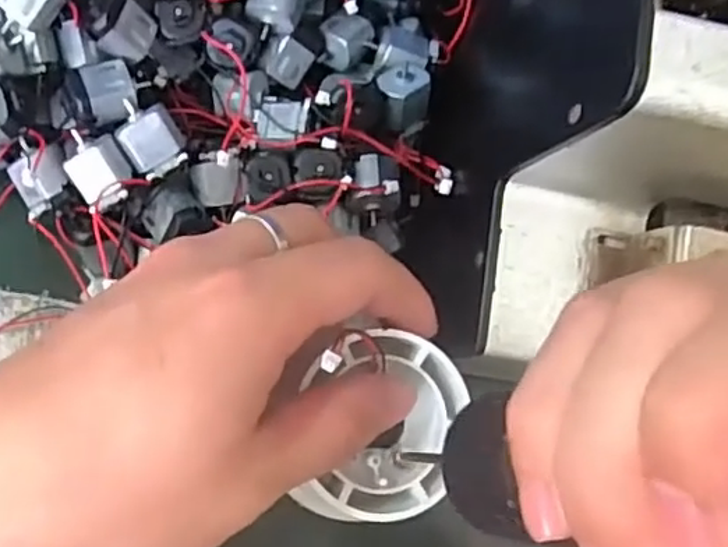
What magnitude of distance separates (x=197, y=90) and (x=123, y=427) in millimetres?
166

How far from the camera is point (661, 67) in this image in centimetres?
19.7

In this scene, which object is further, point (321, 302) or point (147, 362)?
point (321, 302)

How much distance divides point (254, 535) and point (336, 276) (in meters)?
0.140

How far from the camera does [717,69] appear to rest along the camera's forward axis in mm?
200

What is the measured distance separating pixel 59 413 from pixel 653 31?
160 millimetres

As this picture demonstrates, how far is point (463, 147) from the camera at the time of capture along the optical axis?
0.302 m

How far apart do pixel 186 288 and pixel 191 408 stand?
0.097 feet

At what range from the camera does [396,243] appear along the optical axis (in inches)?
11.94

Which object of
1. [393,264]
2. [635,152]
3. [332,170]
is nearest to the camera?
[393,264]

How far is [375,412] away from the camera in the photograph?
21.6 cm

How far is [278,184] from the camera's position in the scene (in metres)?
0.267

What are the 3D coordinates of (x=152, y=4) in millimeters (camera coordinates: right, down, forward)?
(-73, -92, 268)

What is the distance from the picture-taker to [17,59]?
25.0 cm

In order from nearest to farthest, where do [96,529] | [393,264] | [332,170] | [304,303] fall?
[96,529] < [304,303] < [393,264] < [332,170]

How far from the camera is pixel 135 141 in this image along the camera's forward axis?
254 millimetres

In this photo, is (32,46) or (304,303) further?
(32,46)

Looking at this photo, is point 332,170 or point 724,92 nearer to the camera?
point 724,92

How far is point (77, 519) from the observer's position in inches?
6.36

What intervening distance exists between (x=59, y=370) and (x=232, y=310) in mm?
41

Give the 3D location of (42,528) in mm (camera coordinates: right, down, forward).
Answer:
(-69, 55, 159)

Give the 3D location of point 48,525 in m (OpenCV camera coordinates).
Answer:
(-0.068, 0.054, 0.159)
